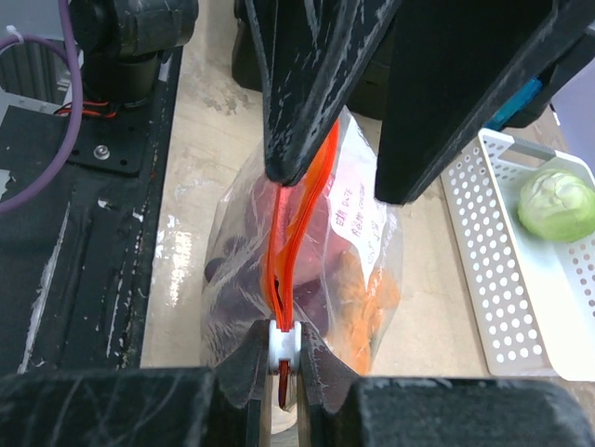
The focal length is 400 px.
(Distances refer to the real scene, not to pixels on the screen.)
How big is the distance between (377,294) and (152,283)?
0.636 ft

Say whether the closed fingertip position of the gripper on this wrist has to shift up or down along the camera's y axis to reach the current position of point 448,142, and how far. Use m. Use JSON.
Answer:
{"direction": "up", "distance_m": 0.060}

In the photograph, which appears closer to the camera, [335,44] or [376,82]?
[335,44]

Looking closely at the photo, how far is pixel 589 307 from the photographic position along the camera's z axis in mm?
531

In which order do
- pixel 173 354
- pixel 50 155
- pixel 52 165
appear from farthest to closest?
pixel 50 155, pixel 173 354, pixel 52 165

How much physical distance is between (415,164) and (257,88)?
1.335 ft

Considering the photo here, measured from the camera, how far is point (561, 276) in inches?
22.16

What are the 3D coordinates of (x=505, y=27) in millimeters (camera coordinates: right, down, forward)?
(50, -47, 97)

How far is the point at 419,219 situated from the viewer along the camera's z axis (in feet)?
1.66

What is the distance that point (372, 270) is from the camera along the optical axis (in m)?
0.24

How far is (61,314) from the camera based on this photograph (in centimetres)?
29.9

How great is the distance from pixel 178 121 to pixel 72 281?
199 millimetres

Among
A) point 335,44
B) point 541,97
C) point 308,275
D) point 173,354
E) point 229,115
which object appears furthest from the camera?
point 541,97

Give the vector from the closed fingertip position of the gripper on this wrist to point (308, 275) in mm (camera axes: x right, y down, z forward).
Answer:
(10, -10, 68)

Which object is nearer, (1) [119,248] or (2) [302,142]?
(2) [302,142]

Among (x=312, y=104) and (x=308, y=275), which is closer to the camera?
(x=312, y=104)

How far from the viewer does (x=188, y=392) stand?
0.116 feet

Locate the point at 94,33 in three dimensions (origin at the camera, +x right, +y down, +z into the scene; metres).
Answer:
(-0.153, -0.143, 0.300)

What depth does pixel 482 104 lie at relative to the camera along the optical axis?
10.4 cm

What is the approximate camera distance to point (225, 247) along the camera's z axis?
23.0 cm

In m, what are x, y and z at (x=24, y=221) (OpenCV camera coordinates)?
(-0.217, -0.002, 0.315)

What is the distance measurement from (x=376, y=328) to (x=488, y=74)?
0.20m

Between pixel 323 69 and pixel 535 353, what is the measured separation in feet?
1.34

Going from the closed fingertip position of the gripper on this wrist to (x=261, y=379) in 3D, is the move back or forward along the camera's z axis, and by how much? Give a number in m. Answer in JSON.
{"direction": "back", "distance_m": 0.061}

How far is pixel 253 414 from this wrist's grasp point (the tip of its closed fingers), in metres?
0.08

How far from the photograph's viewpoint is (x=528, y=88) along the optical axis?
0.48 m
